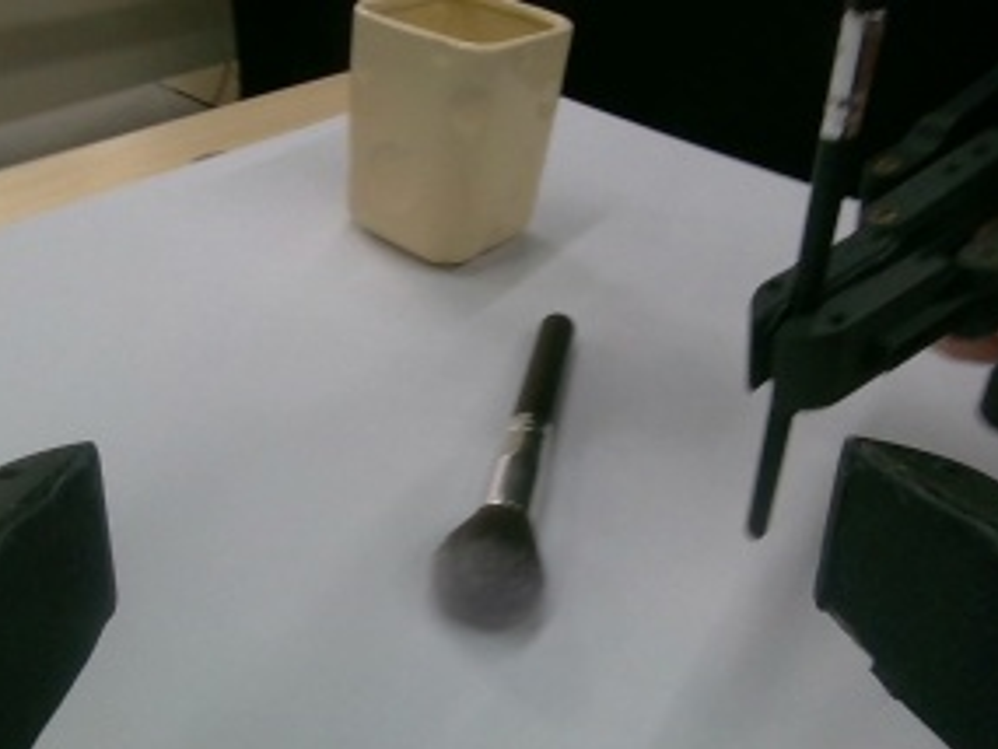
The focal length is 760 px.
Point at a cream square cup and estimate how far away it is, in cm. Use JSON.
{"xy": [456, 124], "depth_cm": 32.9}
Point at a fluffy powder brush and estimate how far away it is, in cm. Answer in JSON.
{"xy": [520, 470], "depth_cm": 26.1}
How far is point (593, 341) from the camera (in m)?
0.35
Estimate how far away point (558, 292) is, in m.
0.38
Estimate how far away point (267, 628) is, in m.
0.23
